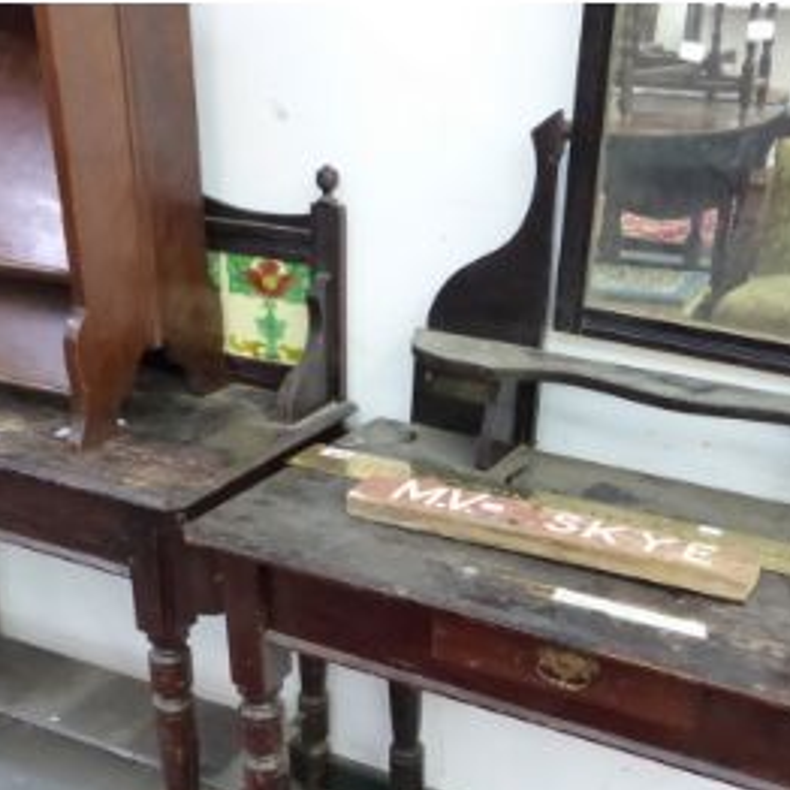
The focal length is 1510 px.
The estimated length of the wooden sign at pixel (559,535) is 1.5 feet.
Comparing the turned wooden leg at pixel (263,767) with the table apron at pixel (622,704), the nearer to the camera is the table apron.
From where the picture was taken, the wooden sign at pixel (559,535) is about 5.5 feet away.
Looking through the camera, the wooden tabletop at pixel (743,640) is about 5.1 feet away.
